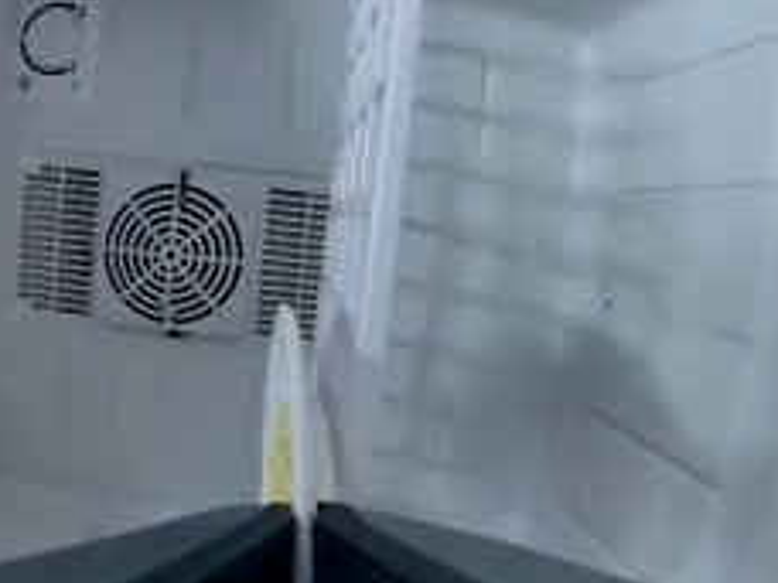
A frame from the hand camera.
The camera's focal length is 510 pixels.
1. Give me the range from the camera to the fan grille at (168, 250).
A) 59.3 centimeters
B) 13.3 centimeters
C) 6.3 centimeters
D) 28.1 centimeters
D
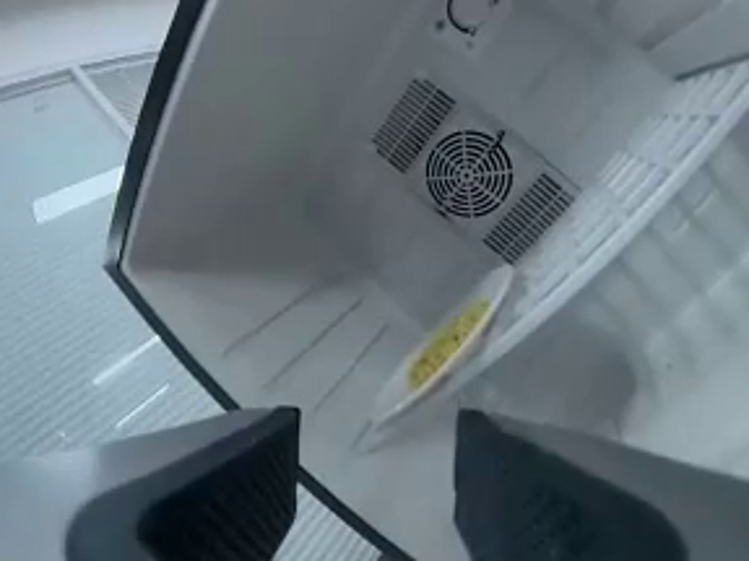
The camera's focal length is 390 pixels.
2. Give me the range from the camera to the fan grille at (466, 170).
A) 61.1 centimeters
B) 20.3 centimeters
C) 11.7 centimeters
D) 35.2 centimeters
D
